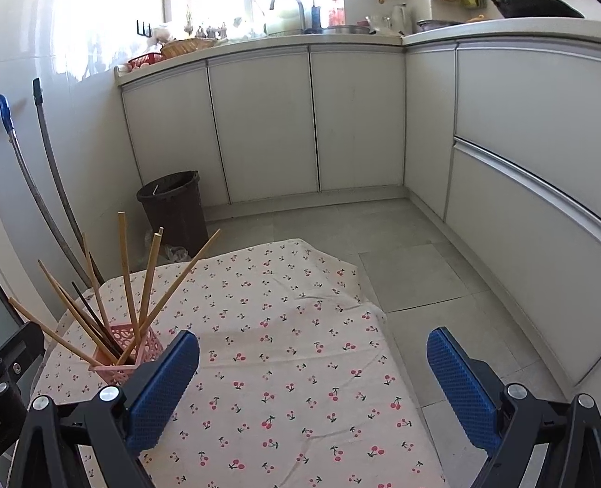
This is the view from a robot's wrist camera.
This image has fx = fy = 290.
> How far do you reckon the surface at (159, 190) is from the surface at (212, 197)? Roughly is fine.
0.26m.
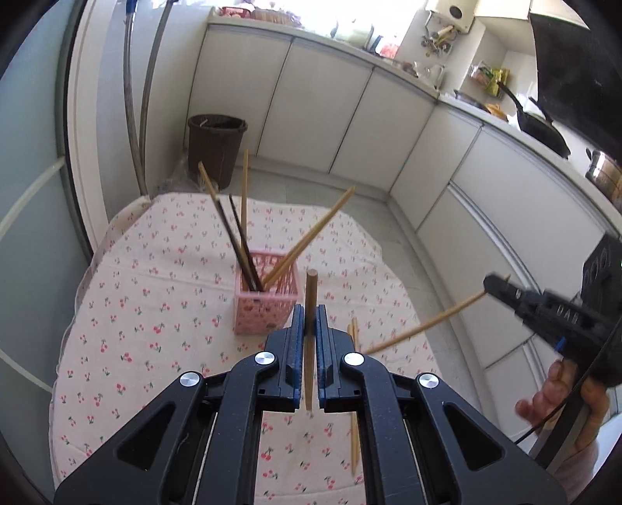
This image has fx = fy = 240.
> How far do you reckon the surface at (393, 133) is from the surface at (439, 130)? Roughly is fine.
0.25m.
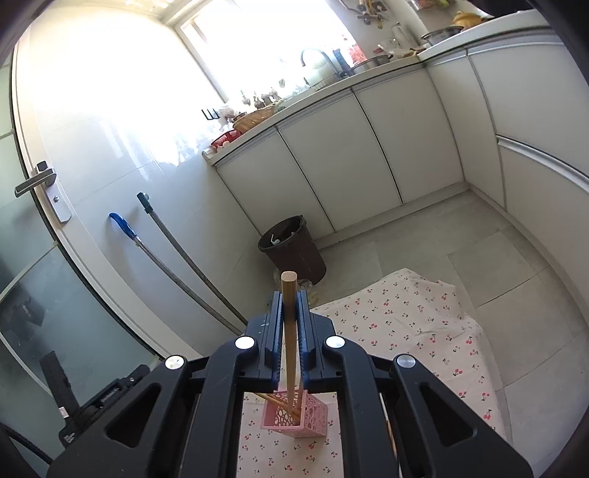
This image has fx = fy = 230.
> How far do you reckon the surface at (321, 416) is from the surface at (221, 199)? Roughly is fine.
1.04m.
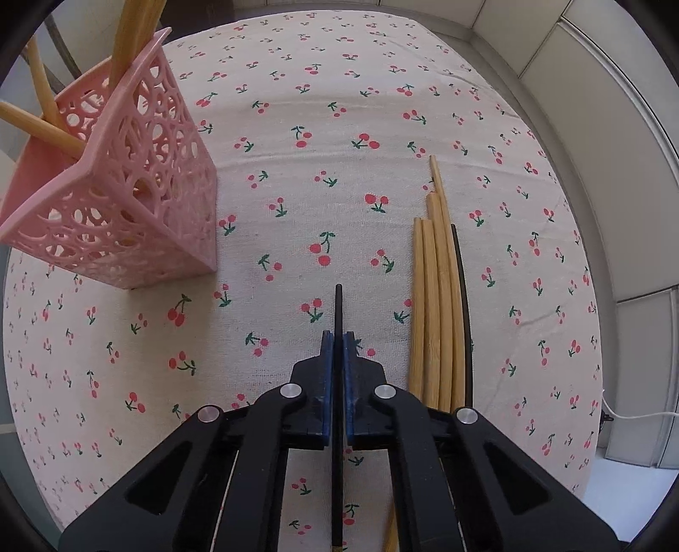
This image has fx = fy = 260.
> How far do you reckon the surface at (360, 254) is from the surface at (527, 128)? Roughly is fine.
0.24m.
